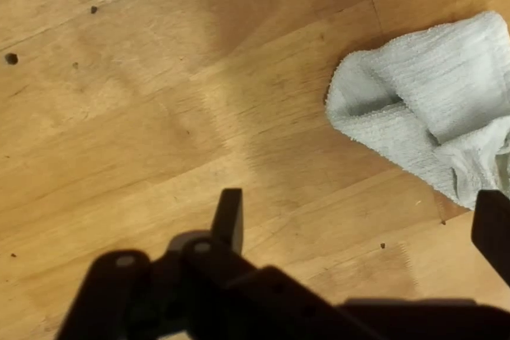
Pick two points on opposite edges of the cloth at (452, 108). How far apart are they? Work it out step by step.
Actual span ≈ 14.1 cm
Edges: (412, 174), (506, 22)
Span in pixels = √((506 - 412)² + (174 - 22)²) = 179 px
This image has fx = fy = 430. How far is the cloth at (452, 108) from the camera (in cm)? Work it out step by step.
Depth = focal length × actual span / span in pixels = 430 × 14.1 / 179 = 33.9 cm
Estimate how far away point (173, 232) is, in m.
0.405
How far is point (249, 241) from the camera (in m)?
0.416
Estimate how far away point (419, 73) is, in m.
0.344
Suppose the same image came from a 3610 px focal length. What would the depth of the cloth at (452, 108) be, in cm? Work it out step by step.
Depth = focal length × actual span / span in pixels = 3610 × 14.1 / 179 = 284.4 cm
